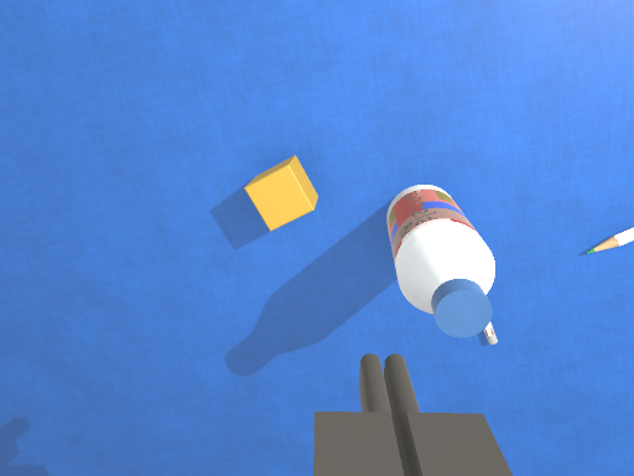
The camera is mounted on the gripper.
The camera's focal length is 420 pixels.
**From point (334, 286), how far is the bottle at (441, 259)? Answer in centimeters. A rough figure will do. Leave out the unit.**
17

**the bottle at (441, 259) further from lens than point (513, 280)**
Nope

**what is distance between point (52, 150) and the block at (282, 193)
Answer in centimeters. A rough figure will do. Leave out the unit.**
22

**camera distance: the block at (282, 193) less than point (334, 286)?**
Yep

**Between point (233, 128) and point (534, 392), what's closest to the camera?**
point (233, 128)

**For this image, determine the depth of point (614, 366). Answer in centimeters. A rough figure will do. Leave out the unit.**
41

